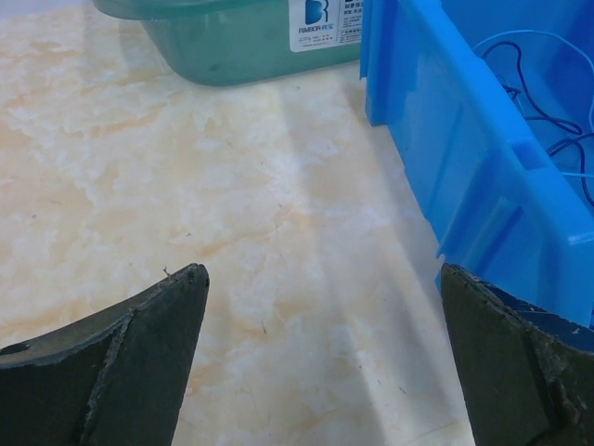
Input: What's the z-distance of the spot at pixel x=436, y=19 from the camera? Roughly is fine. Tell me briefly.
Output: The spot at pixel x=436, y=19 lies at roughly 16 centimeters from the camera.
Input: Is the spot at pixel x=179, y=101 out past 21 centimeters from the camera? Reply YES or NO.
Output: YES
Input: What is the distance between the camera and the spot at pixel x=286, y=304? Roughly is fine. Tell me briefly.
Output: In this image, the depth of the spot at pixel x=286, y=304 is roughly 22 centimeters.
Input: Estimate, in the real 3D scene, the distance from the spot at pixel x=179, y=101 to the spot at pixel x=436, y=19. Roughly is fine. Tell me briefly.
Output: distance from the spot at pixel x=179, y=101 to the spot at pixel x=436, y=19 is roughly 21 centimeters
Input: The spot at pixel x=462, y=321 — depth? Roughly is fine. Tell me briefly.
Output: From the viewpoint of this photo, the spot at pixel x=462, y=321 is 12 centimeters away.
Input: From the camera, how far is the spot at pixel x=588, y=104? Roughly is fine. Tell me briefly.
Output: Measured from the camera, the spot at pixel x=588, y=104 is 25 centimeters away.
